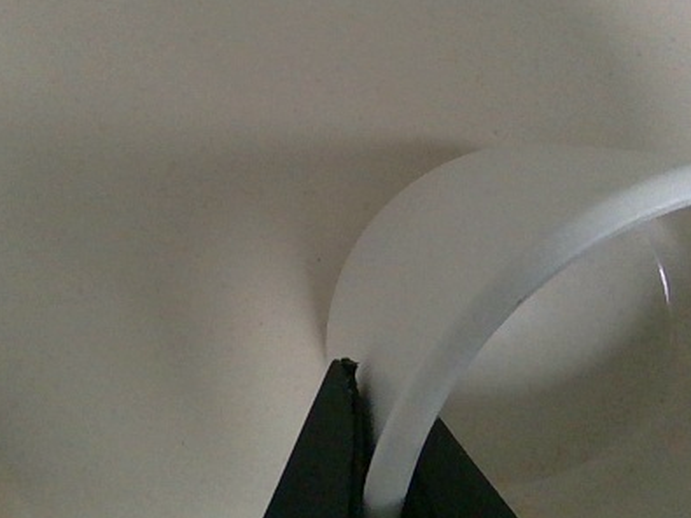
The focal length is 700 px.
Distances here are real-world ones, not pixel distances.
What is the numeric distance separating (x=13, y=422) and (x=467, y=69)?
0.450 ft

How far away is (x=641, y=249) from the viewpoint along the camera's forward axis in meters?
0.166

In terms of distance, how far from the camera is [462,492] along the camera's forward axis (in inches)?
2.95

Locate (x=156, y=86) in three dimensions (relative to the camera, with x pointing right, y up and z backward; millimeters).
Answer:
(-45, 41, -160)

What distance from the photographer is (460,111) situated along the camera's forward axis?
16.7 cm

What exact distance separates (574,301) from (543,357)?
15 millimetres

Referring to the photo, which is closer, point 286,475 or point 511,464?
point 286,475

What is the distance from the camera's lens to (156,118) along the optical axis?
0.526ft

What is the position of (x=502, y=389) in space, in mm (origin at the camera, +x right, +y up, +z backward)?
(36, -30, -168)

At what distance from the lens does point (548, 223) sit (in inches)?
2.93

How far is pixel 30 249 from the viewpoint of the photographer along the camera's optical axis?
6.28 inches

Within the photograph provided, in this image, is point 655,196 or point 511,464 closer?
point 655,196

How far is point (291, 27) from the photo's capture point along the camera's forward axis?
0.531 feet

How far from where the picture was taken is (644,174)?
7.3cm

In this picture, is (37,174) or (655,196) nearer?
(655,196)

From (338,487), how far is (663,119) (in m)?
0.138

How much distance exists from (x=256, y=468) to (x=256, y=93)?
0.089 metres

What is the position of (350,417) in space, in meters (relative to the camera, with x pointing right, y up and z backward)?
(0.000, -0.019, -0.085)

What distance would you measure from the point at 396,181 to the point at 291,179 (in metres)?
0.025

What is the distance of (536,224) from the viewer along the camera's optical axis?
3.06 inches

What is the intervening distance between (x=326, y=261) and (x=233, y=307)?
2.4 centimetres
